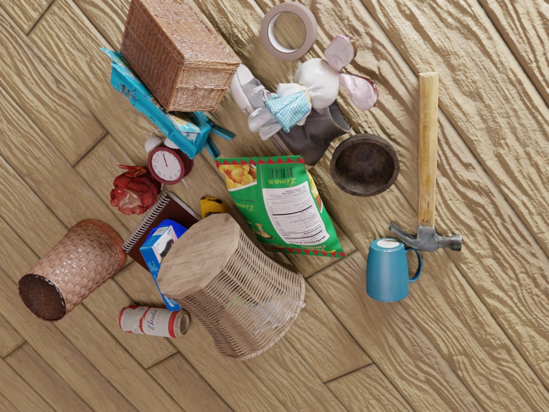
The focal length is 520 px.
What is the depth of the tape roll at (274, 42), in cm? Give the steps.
Endpoints: (290, 1), (290, 60)
Physical size ≈ 10.1 cm
Size in pixels = 60 − 1 = 59 px
Distance from the camera = focal length × physical size / size in pixels = 520 × 10.1 / 59 = 89.0 cm
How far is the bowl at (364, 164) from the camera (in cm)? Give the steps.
Endpoints: (329, 164), (399, 164)
Physical size ≈ 12.6 cm
Size in pixels = 399 − 329 = 70 px
Distance from the camera = focal length × physical size / size in pixels = 520 × 12.6 / 70 = 93.6 cm
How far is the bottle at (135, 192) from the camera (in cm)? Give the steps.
Endpoints: (111, 190), (160, 190)
Physical size ≈ 10.3 cm
Size in pixels = 160 − 111 = 49 px
Distance from the camera = focal length × physical size / size in pixels = 520 × 10.3 / 49 = 109.3 cm
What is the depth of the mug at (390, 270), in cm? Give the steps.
Endpoints: (391, 238), (391, 302)
Physical size ≈ 12.4 cm
Size in pixels = 302 − 238 = 64 px
Distance from the camera = focal length × physical size / size in pixels = 520 × 12.4 / 64 = 100.8 cm
